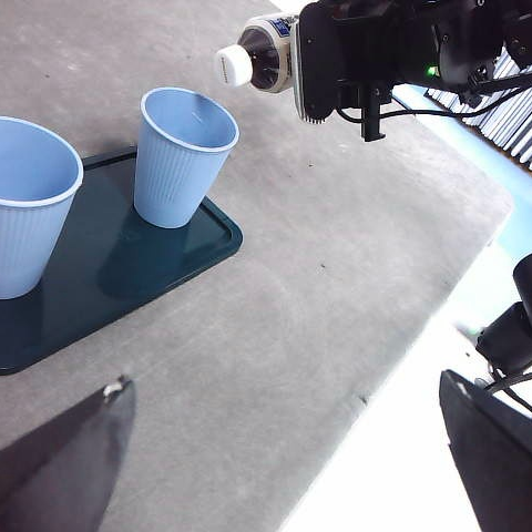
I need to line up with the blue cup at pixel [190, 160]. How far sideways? 8.1 cm left
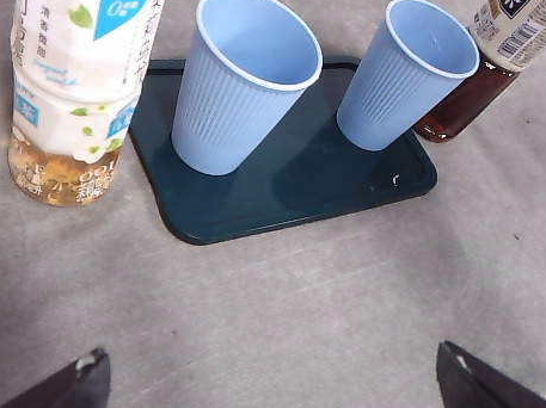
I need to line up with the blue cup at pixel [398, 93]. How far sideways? 9.4 cm right
